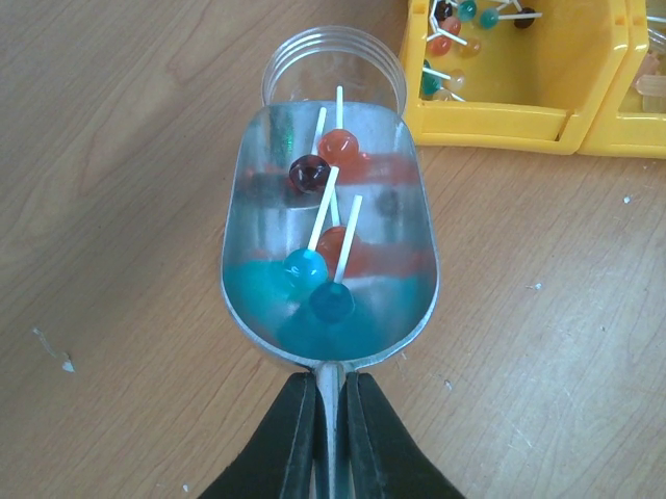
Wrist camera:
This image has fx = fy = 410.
<question>How far is pixel 537,367 away from pixel 605,202?
(A) 12.9 cm
(B) 8.7 cm
(C) 19.1 cm
(D) 5.9 cm</question>
<answer>A</answer>
<question>depth of pixel 457,289
(A) 2.7 cm
(B) 27.4 cm
(C) 5.8 cm
(D) 12.6 cm</question>
<answer>B</answer>
<question>Ranking pixel 399,267 and pixel 134,463 by distance from the camera, which comes out farther?
(A) pixel 399,267
(B) pixel 134,463</question>
<answer>B</answer>
<question>Camera-to-pixel 567,37 range?
(A) 15.1 cm
(B) 26.0 cm</question>
<answer>B</answer>
<question>How far is it from pixel 567,37 over to pixel 457,289?
(A) 46.7 cm
(B) 28.8 cm
(C) 17.8 cm</question>
<answer>C</answer>
